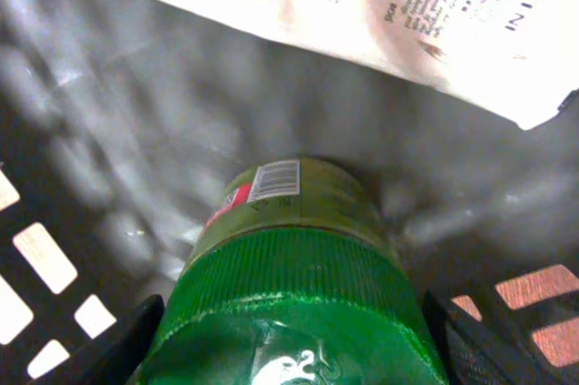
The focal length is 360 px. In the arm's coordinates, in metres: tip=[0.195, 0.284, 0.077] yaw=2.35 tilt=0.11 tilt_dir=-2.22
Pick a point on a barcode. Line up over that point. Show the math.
Barcode: pixel (277, 180)
Going straight down, the gripper lands at: (297, 219)
Gap right in the image ≈ -0.007 m
Gap up in the image ≈ 0.028 m
Image right, in the arm's axes = (cos(yaw), sin(yaw)) = (cos(2.35), sin(2.35)) = (-0.703, 0.711)
Image up, in the arm's axes = (-sin(yaw), cos(yaw)) = (-0.711, -0.703)
Move = gap right * image right + gap up * image up = -0.007 * (-0.703, 0.711) + 0.028 * (-0.711, -0.703) = (-0.015, -0.025) m
New position = tip + move = (0.195, 0.284) + (-0.015, -0.025) = (0.180, 0.259) m
Length of the move = sqrt((-0.015)^2 + (-0.025)^2) = 0.029 m
Lined up before moving (within 0.02 m)? 0.029 >= 0.02, so no
